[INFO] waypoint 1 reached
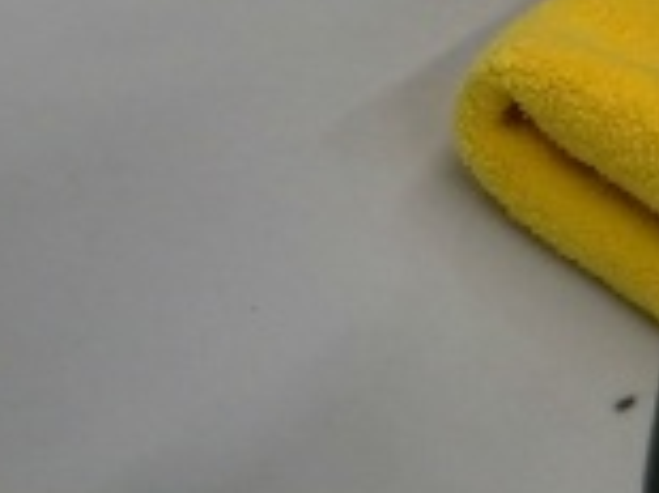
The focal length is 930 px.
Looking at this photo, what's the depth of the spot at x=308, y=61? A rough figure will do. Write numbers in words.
twenty centimetres
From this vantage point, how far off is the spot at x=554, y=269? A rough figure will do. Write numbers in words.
eighteen centimetres
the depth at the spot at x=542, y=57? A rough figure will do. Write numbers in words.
eighteen centimetres
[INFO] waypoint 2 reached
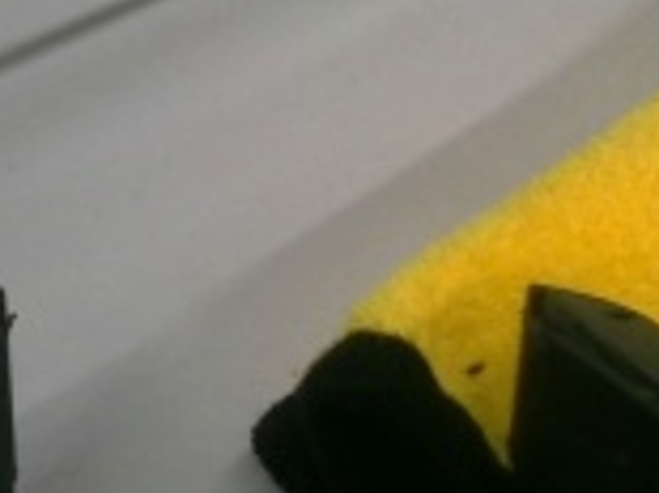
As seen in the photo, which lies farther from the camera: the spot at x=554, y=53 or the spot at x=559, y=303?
the spot at x=554, y=53
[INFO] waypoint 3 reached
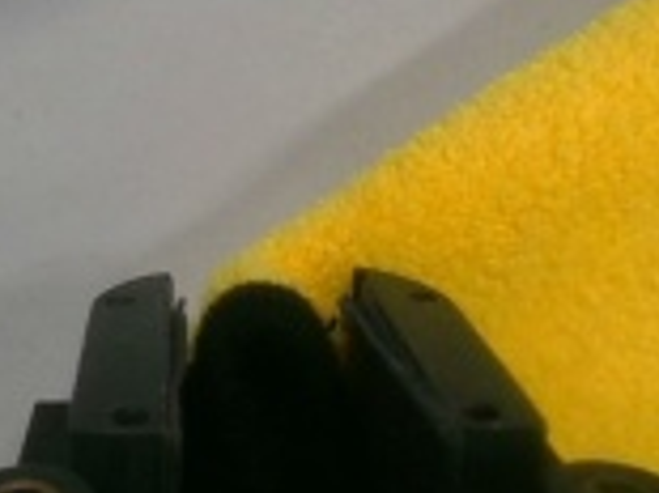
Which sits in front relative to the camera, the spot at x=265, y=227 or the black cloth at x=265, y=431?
the black cloth at x=265, y=431
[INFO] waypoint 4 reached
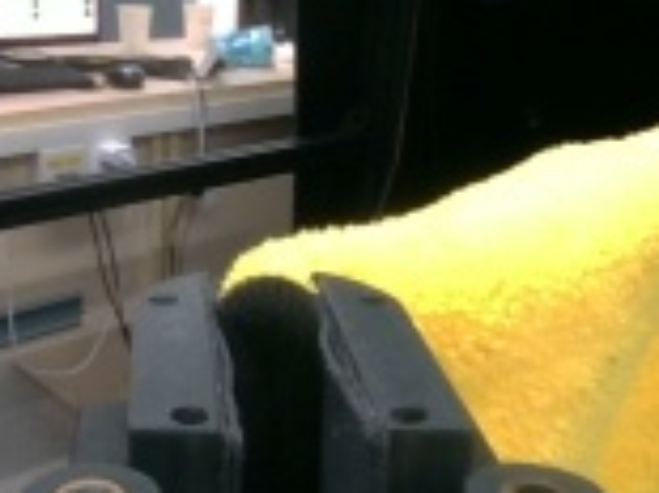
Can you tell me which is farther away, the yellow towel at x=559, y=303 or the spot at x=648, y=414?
the spot at x=648, y=414
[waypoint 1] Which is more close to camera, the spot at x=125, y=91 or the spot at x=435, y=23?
the spot at x=125, y=91
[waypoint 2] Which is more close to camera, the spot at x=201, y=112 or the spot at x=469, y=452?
the spot at x=469, y=452
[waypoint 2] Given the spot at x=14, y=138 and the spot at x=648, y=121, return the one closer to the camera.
the spot at x=648, y=121
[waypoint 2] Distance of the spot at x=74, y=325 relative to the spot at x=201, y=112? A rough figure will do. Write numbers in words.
four centimetres
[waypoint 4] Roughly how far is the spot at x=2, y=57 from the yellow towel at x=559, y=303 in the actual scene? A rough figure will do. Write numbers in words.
one hundred sixty-nine centimetres
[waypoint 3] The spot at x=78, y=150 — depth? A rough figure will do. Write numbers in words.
thirteen centimetres
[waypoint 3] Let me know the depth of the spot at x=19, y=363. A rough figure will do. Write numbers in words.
eleven centimetres
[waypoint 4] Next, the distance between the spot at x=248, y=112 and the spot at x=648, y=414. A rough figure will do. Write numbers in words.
one hundred fifty-one centimetres
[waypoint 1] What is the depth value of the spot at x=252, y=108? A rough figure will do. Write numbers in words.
nineteen centimetres
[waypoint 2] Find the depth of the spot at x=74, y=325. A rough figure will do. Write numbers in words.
thirteen centimetres
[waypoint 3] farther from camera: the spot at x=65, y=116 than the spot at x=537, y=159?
yep
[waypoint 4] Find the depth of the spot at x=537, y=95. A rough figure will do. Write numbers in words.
one hundred forty-seven centimetres
